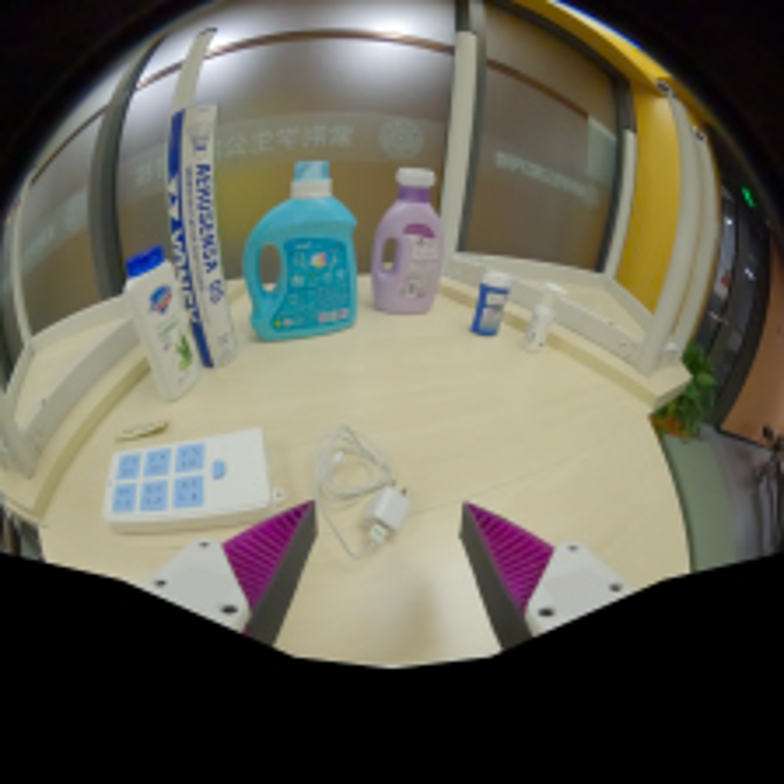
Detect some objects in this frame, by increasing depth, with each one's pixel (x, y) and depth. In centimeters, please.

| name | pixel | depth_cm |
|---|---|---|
| white power strip | [211, 481] | 23.9 |
| white charger with cable | [390, 509] | 24.3 |
| white bottle with blue cap | [152, 292] | 26.1 |
| blue and white box | [211, 253] | 31.5 |
| blue detergent bottle | [316, 295] | 44.2 |
| small blue bottle | [495, 288] | 47.5 |
| white pump bottle | [537, 334] | 48.9 |
| purple detergent bottle | [411, 285] | 53.1 |

